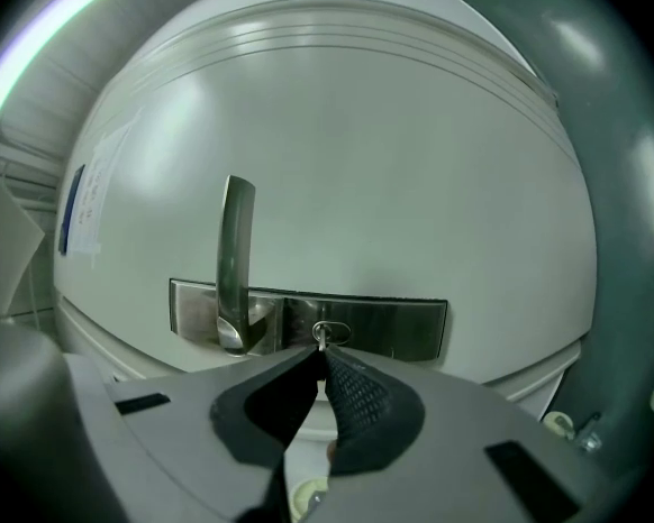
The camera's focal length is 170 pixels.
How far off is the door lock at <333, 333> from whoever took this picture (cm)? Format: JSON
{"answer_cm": 15.8}
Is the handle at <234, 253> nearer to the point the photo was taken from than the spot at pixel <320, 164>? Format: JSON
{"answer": true}
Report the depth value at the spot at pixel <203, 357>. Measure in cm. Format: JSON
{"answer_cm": 16.6}
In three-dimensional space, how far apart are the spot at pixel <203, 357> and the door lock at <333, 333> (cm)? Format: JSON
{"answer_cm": 16.6}
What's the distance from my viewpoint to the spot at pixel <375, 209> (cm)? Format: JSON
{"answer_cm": 17.0}
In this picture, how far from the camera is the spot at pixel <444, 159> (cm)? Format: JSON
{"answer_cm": 17.6}
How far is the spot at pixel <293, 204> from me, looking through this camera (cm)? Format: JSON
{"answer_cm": 17.1}
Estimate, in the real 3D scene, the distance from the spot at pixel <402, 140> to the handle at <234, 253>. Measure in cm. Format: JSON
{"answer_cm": 22.6}
